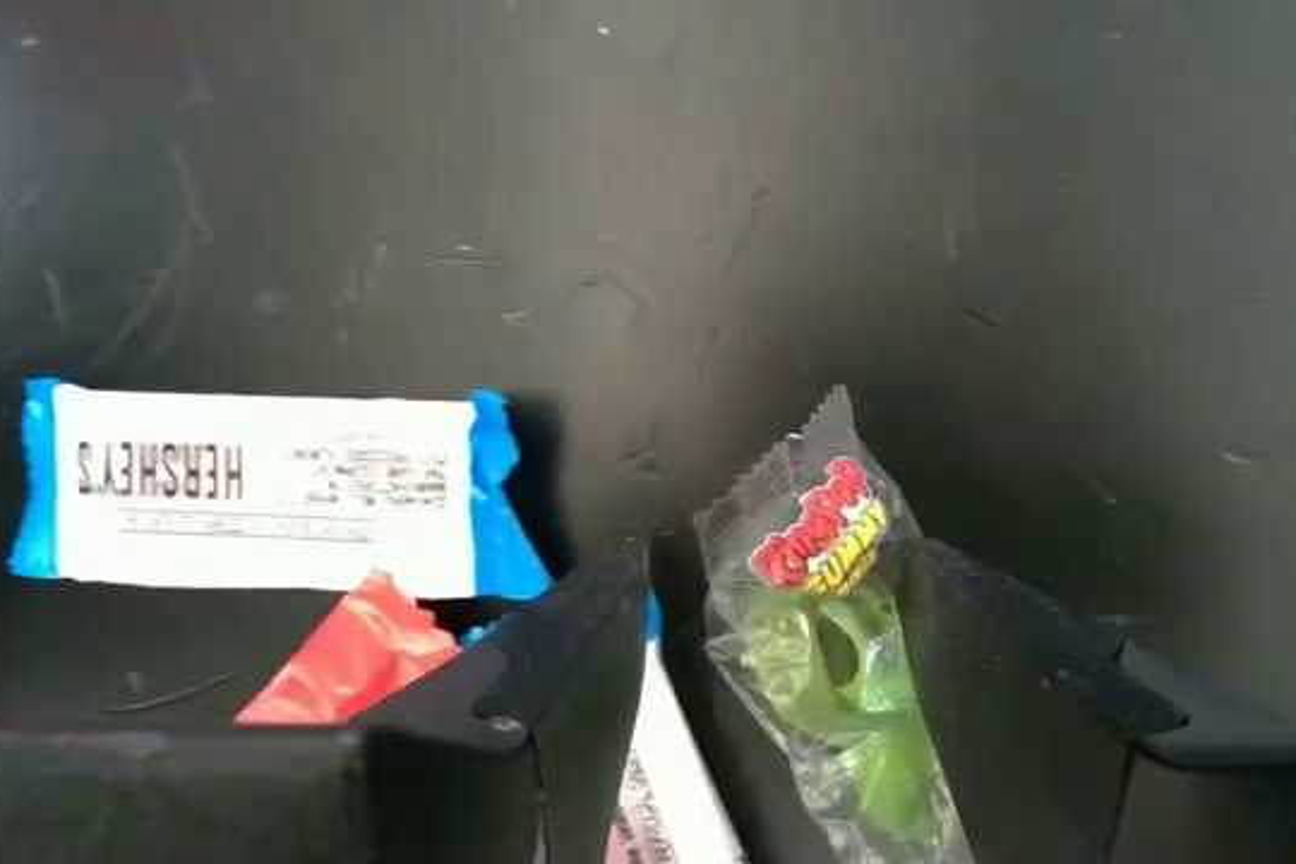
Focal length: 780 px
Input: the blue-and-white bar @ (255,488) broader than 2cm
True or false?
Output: True
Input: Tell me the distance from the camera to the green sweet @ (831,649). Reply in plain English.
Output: The green sweet @ (831,649) sits about 11cm away.
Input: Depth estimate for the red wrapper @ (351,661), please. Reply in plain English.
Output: 12cm.
